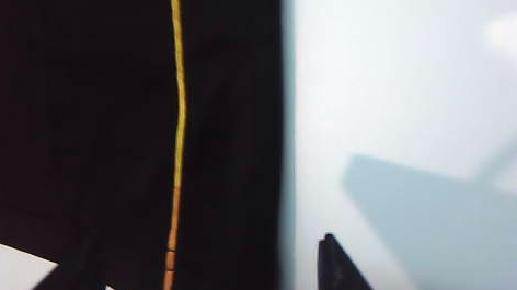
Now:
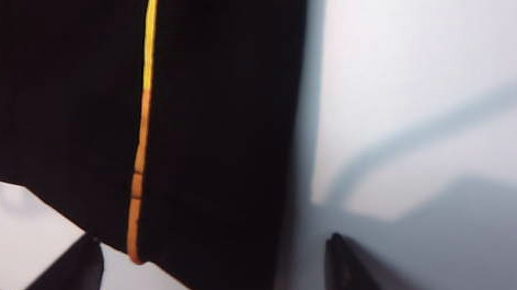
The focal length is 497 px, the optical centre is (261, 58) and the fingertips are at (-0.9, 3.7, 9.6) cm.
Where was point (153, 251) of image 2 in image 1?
out of view
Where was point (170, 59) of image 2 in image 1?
[193, 166]
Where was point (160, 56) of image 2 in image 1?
[186, 163]
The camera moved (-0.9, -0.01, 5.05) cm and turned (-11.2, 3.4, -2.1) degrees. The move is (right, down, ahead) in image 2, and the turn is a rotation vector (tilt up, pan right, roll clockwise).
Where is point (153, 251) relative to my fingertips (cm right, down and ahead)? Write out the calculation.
Same point in image 1: out of view, so can't triangulate
Depth: about 13.0 cm
Right of the camera = (x - centre x) * depth / focal length = (153 - 261) * 13.0 / 497 = -2.8 cm
Down from the camera = (y - centre y) * depth / focal length = (251 - 58) * 13.0 / 497 = 5.0 cm
From the fingertips = (right, down, depth) - fingertips = (-2.8, 5.0, 13.0) - (-0.9, 3.7, 9.6) = (-1.9, 1.3, 3.4) cm
If I closed now, would that point be between the fingertips? no
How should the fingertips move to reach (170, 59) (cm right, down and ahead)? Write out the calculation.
Same point in image 1: (193, 166)
Lens distortion: small
Without the rotation = (193, 166) rotated by (11.2, -3.4, 2.1) degrees = (162, 65)
Disparity in x = 162 - 170 = -8 px, too small to triangulate
Depth: about 11.7 cm
Right of the camera = (x - centre x) * depth / focal length = (170 - 261) * 11.7 / 497 = -2.1 cm
Down from the camera = (y - centre y) * depth / focal length = (59 - 58) * 11.7 / 497 = 0.0 cm
From the fingertips = (right, down, depth) - fingertips = (-2.1, 0.0, 11.7) - (-0.9, 3.7, 9.6) = (-1.2, -3.7, 2.1) cm
If I closed now, would that point be between the fingertips? no
